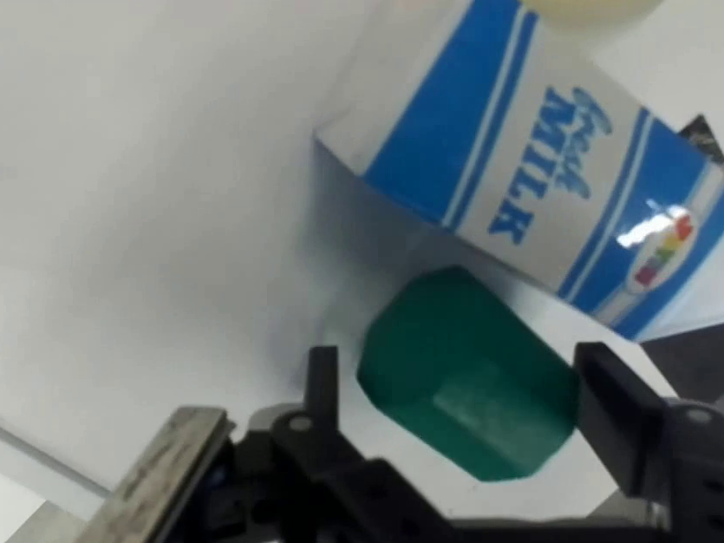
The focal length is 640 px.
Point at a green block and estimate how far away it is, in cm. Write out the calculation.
Pixel: (466, 376)
Edge pixels: (385, 305), (551, 456)
Apparent span = √((551 − 385)² + (456 − 305)²) = 224 px
True span ≈ 5.5 cm
Depth = focal length × true span / apparent span = 640 × 5.5 / 224 = 15.7 cm
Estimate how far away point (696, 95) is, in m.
0.161
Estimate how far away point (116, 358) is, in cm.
15.7
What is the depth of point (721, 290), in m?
0.128
